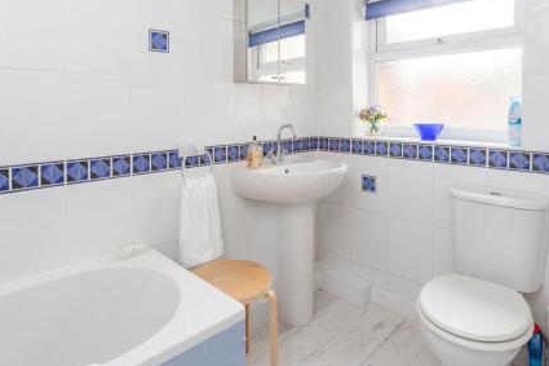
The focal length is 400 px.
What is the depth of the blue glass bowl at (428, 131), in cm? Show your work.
Opposite edges: (413, 126), (443, 126)
Physical size ≈ 16.9 cm
Apparent size = 443 - 413 = 30 px
Distance from the camera = focal length · physical size / apparent size = 400 · 16.9 / 30 = 225.3 cm
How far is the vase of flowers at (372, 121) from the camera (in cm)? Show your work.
Opposite edges: (360, 109), (378, 131)
Physical size ≈ 18.2 cm
Apparent size = √((378 - 360)² + (131 - 109)²) = 28 px
Distance from the camera = focal length · physical size / apparent size = 400 · 18.2 / 28 = 260.0 cm
